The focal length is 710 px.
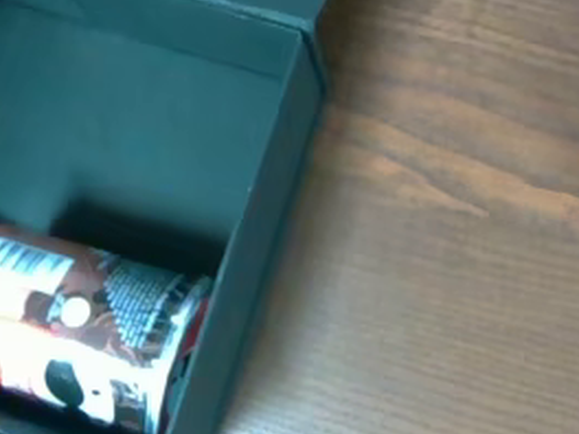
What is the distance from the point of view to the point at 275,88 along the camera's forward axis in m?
0.347

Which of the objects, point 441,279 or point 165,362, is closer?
point 165,362

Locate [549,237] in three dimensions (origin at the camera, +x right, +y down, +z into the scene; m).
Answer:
(0.119, 0.009, 0.325)

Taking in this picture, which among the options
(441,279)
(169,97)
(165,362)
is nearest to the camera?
(165,362)

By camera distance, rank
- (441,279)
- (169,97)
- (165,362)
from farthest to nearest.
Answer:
(169,97)
(441,279)
(165,362)

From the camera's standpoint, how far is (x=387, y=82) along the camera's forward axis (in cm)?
34.3

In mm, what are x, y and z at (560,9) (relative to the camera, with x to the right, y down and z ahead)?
(132, -101, 336)

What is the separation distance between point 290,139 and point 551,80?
135mm

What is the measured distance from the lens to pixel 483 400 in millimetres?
321

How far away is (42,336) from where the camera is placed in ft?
0.915

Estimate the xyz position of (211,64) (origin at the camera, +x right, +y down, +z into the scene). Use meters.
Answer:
(-0.039, -0.077, 0.353)

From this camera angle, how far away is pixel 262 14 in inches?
10.54

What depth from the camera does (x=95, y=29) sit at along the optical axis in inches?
14.29

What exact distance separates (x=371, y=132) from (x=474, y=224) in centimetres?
6.5

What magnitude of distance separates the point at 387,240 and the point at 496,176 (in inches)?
2.34

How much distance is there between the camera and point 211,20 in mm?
290

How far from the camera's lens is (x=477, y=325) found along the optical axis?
32.4 centimetres

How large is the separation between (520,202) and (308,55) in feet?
0.410

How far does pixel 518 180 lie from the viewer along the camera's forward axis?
32.9 centimetres

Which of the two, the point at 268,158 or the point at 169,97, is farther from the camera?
the point at 169,97

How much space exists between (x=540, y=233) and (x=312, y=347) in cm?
11.7
